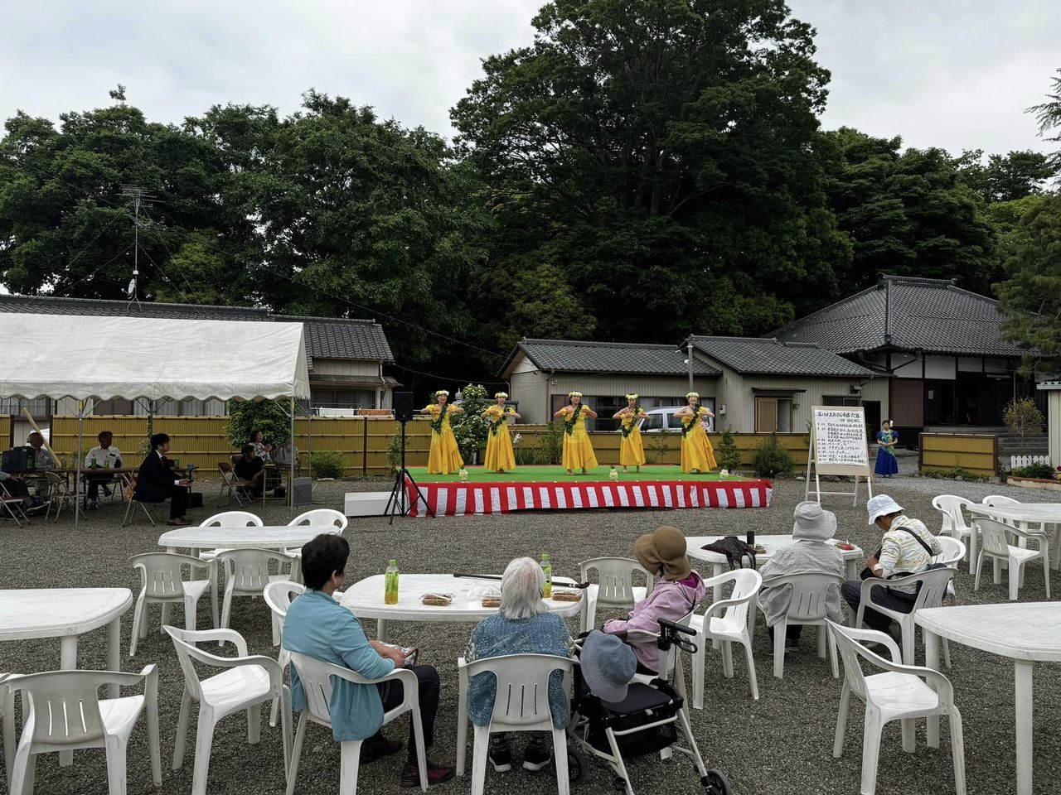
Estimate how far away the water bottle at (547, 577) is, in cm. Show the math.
Edges: (545, 552), (550, 597)
True size: about 25.6 cm
Size in the image = sqrt((550 - 545)^2 + (597 - 552)^2) = 45 px
Focal length: about 770 px
Distance = focal length * true size / size in the image = 770 * 25.6 / 45 = 438.0 cm
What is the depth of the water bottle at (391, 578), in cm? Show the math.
Edges: (392, 558), (391, 604)
True size: about 24.8 cm
Size in the image = sqrt((392 - 391)^2 + (604 - 558)^2) = 46 px
Distance = focal length * true size / size in the image = 770 * 24.8 / 46 = 415.1 cm
